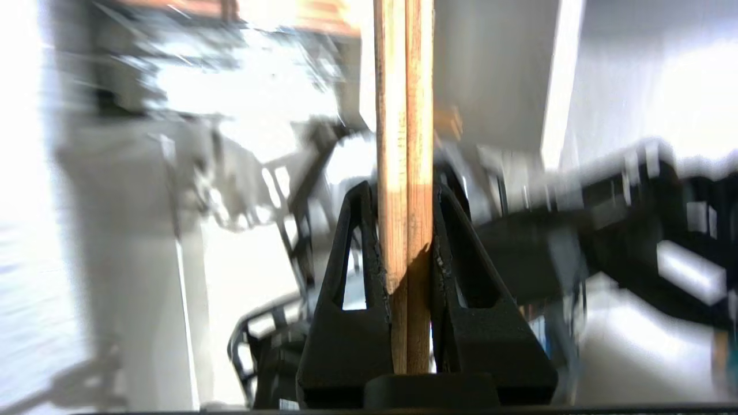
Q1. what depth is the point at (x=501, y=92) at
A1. about 42 centimeters

